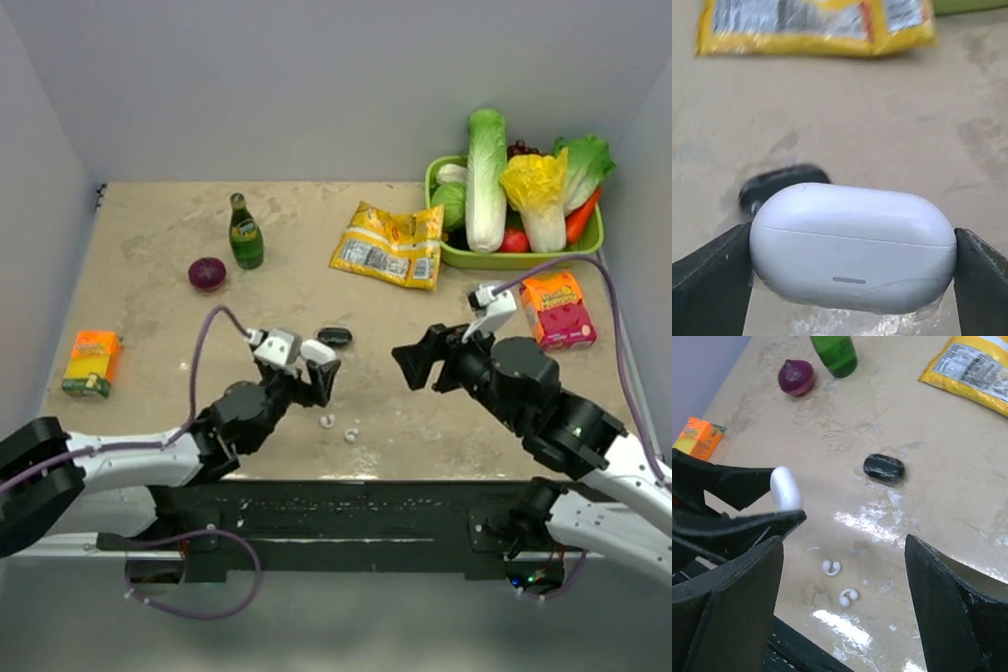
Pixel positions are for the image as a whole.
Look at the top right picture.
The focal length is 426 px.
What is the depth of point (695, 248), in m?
0.279
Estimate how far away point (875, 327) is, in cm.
27.2
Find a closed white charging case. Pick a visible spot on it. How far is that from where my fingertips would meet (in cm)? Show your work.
Where the fingertips would meet: at (853, 243), depth ≈ 14.8 cm
Closed white charging case: at (852, 248), depth ≈ 12.6 cm
Forward = object depth - fingertip depth = 12.6 - 14.8 = -2.2 cm
Right of the fingertips ≈ 0.1 cm
Down from the fingertips ≈ -0.2 cm
Distance = √(forward² + right² + down²) = √((-2.2)² + 0.1² + (-0.2)²) = 2.2 cm
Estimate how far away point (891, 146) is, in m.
0.368
